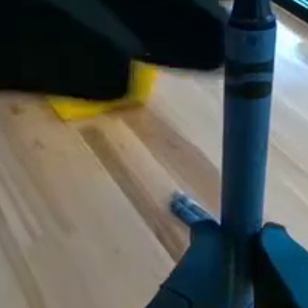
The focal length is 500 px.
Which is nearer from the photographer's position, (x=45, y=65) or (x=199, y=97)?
(x=45, y=65)

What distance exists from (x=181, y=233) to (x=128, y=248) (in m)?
0.04

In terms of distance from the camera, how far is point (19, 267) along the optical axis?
1.087 feet

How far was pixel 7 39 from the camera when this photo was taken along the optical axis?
0.312ft

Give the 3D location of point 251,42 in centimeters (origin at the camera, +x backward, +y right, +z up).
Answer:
(-8.2, 1.6, 1.9)

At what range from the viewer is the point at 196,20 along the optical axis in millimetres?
95

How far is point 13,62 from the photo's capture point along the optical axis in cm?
9.7

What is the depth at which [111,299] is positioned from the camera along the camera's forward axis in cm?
31.8

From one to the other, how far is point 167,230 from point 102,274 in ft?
0.20

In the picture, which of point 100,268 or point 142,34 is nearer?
point 142,34

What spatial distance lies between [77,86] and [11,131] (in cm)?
36.8

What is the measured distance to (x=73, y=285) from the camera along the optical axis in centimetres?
32.4

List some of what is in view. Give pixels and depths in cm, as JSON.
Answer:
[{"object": "dark grey crayon", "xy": [243, 114], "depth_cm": 8.7}]

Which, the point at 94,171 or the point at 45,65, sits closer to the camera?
the point at 45,65

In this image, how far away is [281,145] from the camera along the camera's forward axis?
0.47 metres

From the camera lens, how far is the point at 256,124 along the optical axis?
0.09 metres

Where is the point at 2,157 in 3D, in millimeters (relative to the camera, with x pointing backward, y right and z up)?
(-415, -121, -3)
